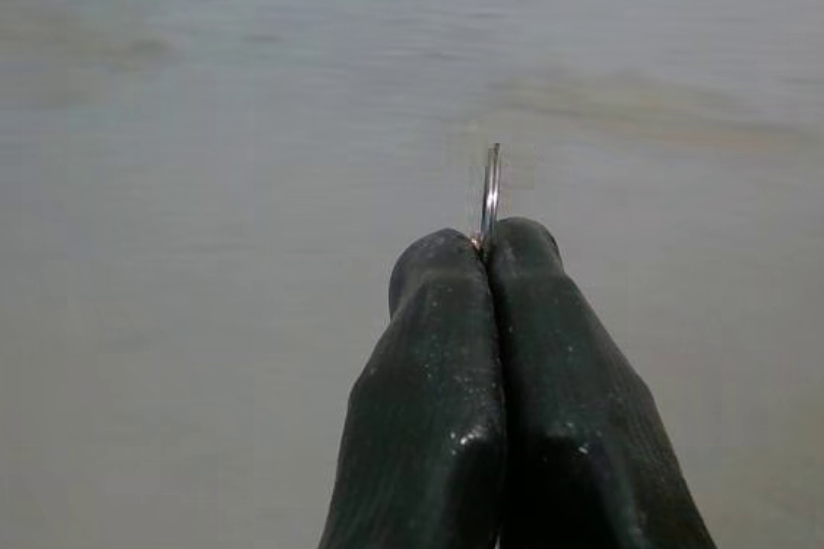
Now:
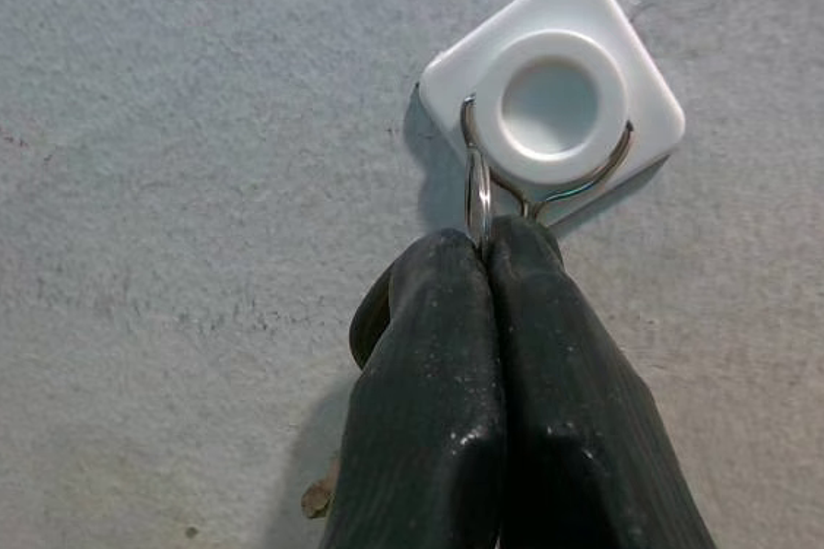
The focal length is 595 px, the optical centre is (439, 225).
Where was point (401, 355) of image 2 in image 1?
on the gripper
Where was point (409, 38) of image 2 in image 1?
out of view
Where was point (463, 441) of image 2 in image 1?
on the gripper
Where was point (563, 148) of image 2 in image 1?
out of view
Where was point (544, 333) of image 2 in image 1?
on the gripper
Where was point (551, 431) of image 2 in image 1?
on the gripper
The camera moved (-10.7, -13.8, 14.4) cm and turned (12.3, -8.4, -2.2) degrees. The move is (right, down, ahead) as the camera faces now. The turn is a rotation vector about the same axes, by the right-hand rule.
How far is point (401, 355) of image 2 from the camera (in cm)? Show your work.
In image 1: it moves with the camera, so can't triangulate
Depth by eye ≈ 6.3 cm
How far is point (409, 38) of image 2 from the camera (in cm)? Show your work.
In image 1: out of view, so can't triangulate
Depth by eye ≈ 12.4 cm
